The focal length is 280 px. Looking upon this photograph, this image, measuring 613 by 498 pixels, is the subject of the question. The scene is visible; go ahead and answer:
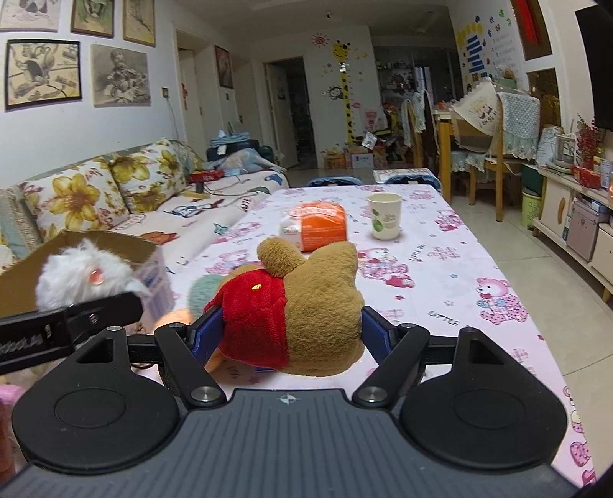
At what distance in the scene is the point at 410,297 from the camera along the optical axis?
0.33 meters

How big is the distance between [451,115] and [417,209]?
129.7cm

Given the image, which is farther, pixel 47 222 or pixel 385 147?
pixel 385 147

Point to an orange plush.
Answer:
[176,318]

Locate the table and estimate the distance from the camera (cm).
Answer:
[441,276], 35.9 cm

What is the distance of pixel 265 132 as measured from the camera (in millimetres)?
3631

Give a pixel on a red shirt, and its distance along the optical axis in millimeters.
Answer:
[257, 322], 111 millimeters

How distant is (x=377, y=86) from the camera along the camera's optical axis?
325.8 cm

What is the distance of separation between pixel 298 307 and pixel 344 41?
406.1 centimetres

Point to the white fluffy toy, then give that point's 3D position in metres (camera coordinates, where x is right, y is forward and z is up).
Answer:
(84, 277), at (-0.107, 0.107, -0.015)

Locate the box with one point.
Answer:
(23, 276)

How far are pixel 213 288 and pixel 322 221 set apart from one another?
0.862 feet

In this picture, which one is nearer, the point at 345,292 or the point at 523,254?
the point at 345,292

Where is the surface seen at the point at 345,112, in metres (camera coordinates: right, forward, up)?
(0.543, 3.470, 1.811)

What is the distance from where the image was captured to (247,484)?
0.03m

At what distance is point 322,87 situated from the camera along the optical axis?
3382 mm

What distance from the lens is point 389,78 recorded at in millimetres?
3676

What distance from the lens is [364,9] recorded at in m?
2.36

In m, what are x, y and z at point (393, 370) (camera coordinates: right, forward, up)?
(0.023, 0.066, -0.031)

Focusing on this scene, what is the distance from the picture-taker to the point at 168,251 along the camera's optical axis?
0.76 m

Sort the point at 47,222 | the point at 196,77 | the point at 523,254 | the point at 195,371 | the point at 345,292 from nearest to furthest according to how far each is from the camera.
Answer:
the point at 195,371 → the point at 345,292 → the point at 47,222 → the point at 523,254 → the point at 196,77

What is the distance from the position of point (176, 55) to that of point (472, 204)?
2.51m

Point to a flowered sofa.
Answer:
(96, 191)
